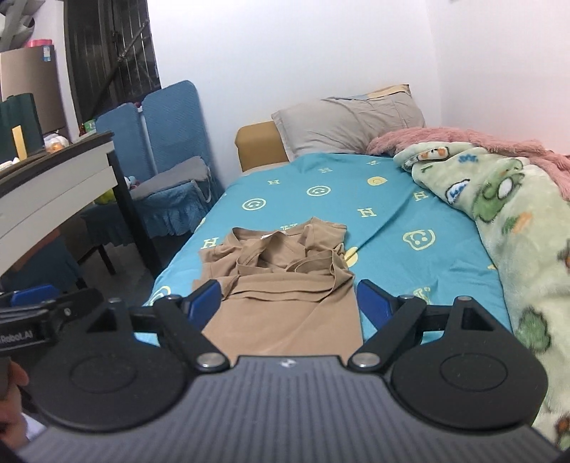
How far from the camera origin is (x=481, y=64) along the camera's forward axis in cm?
70.9

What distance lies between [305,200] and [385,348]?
73.4 cm

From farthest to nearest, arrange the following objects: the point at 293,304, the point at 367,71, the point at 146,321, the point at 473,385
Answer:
the point at 367,71
the point at 293,304
the point at 146,321
the point at 473,385

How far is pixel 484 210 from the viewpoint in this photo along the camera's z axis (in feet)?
1.49

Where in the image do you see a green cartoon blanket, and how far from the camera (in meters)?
[516, 228], 0.306 meters

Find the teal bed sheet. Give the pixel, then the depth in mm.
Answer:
(392,221), 618 mm

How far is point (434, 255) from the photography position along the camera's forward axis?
48.0 cm

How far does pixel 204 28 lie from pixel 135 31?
0.60m

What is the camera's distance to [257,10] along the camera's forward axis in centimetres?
105.9

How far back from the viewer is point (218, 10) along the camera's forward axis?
3.489 feet

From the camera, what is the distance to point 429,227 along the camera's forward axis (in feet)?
1.85

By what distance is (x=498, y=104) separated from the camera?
0.69 meters

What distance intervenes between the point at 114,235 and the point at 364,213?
127.9 cm

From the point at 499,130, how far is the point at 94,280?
7.435ft

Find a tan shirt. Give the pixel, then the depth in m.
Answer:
(285, 281), 0.411 m

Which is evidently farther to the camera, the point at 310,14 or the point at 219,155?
the point at 219,155

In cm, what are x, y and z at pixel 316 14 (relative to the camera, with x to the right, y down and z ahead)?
(13.9, -106.7, 104.7)

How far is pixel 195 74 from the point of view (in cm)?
125.6

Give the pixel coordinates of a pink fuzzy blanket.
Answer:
[463, 139]

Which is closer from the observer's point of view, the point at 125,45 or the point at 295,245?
the point at 295,245

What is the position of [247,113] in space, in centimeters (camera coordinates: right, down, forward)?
(-22.7, -58.2, 133.6)
